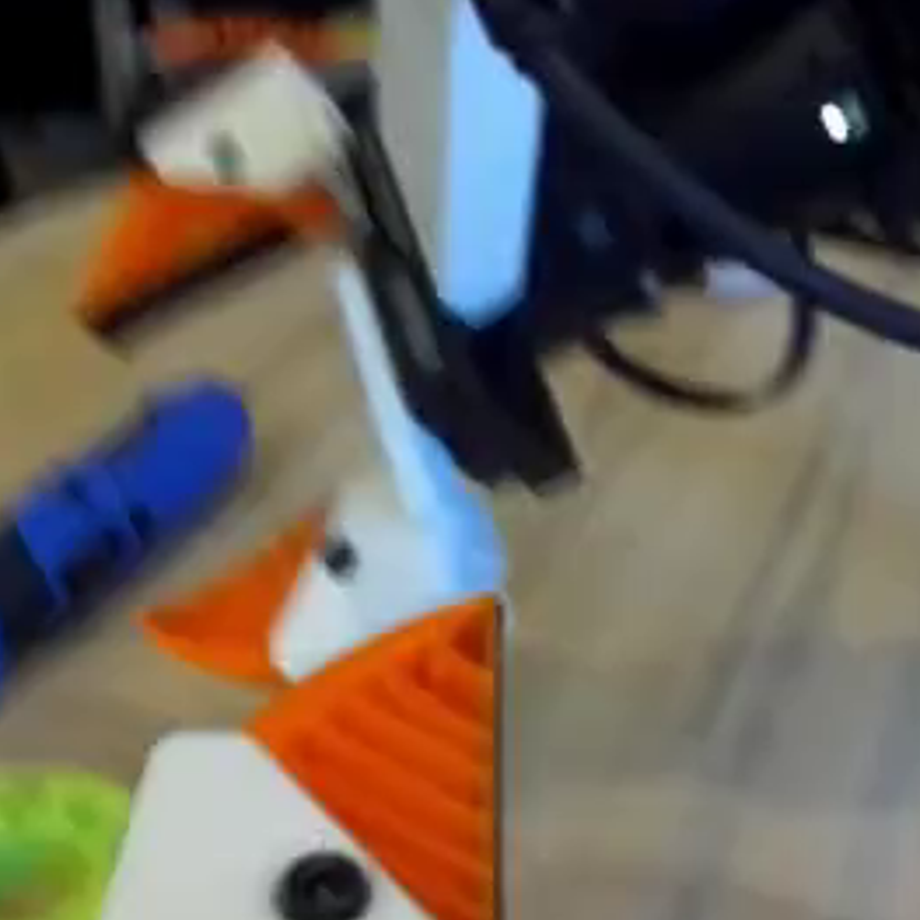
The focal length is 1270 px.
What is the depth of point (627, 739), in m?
0.46
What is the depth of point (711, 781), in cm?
44.0
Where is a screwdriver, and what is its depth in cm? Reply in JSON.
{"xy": [75, 526], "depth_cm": 47.6}
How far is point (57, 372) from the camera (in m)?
0.66
